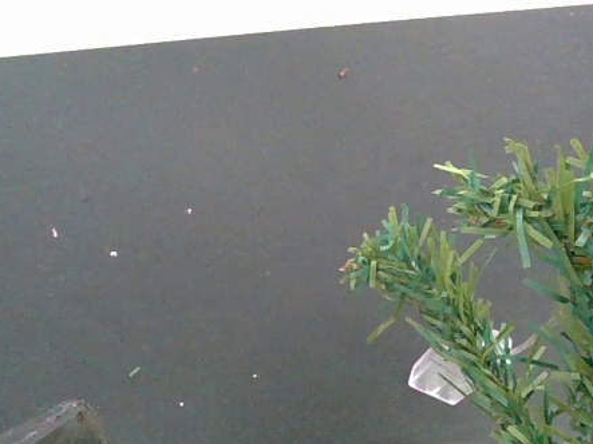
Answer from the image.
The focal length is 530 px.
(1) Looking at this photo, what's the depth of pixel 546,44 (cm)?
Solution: It's about 57.1 centimetres away.
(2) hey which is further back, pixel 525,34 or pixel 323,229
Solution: The more distant is pixel 525,34.
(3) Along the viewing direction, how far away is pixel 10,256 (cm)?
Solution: 33.3 centimetres or so.
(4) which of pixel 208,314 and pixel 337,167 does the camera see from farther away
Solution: Pixel 337,167 is farther.
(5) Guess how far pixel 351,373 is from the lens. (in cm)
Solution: Somewhere near 31.5 centimetres.
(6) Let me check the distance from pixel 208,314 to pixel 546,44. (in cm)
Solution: roughly 48.7 centimetres
